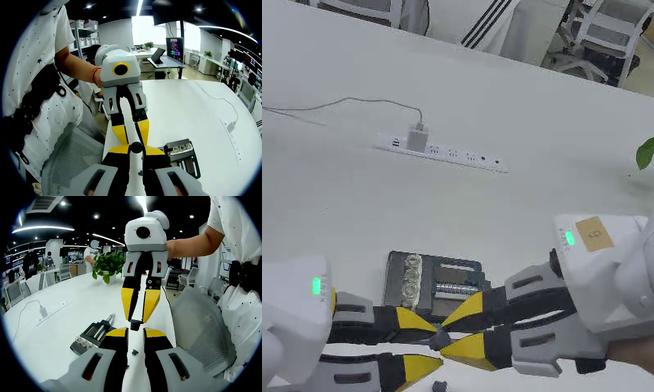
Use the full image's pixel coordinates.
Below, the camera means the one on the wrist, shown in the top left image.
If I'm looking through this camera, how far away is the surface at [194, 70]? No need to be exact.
276cm
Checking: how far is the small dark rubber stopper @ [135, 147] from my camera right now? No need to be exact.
12cm
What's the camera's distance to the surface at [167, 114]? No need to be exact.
37cm
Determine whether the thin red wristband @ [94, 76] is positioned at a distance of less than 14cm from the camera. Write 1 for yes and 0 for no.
0
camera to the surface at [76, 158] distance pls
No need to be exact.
18cm
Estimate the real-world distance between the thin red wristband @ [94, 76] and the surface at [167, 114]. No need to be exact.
33cm
